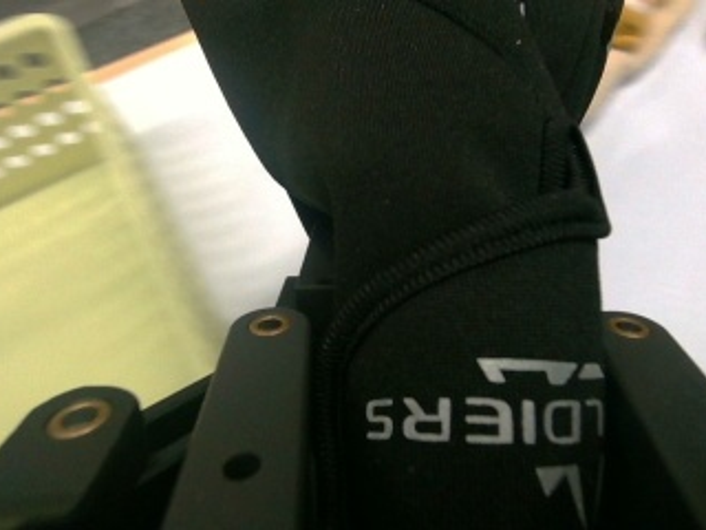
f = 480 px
estimated depth of the surface at (614,166):
10 inches
the surface at (462,153) camera range:
3 inches
the surface at (162,420) camera depth:
3 inches
distance the surface at (614,166) to the surface at (162,420):
11 inches
